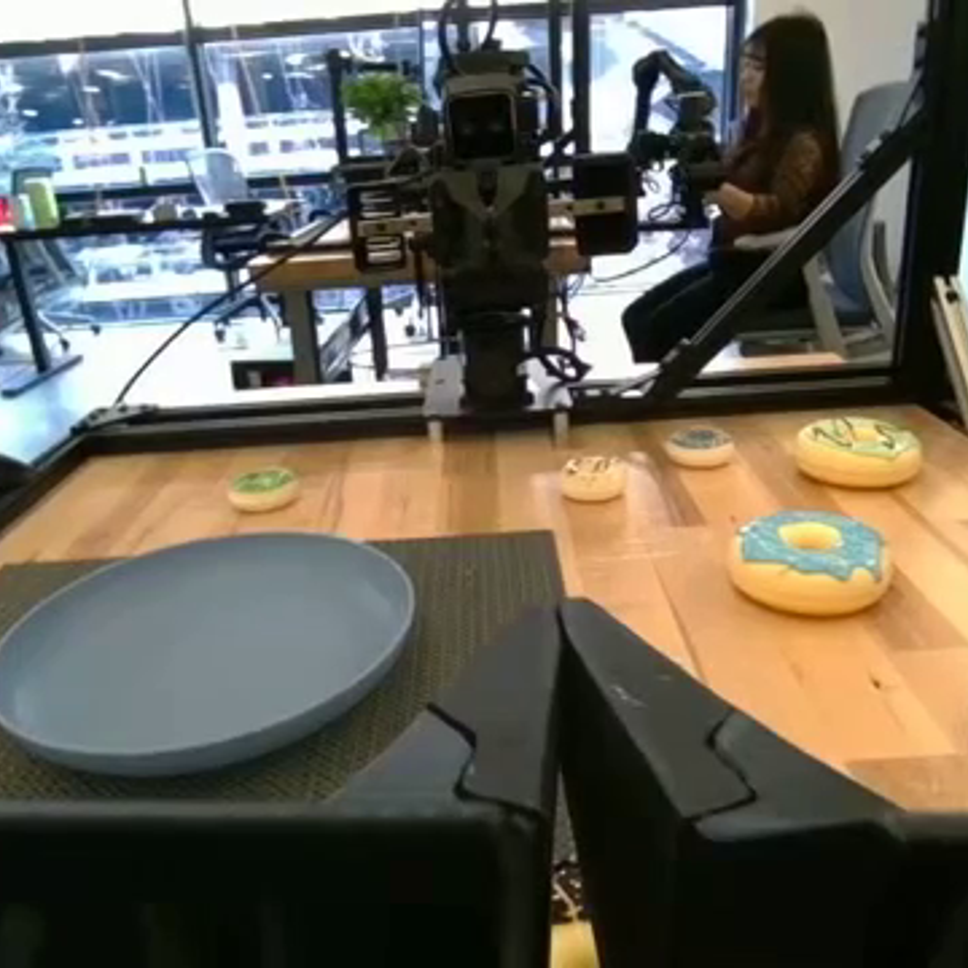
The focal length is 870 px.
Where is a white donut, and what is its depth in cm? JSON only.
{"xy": [856, 453], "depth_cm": 58.8}
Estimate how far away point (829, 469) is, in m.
0.593
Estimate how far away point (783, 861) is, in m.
0.045
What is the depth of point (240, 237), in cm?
344.9
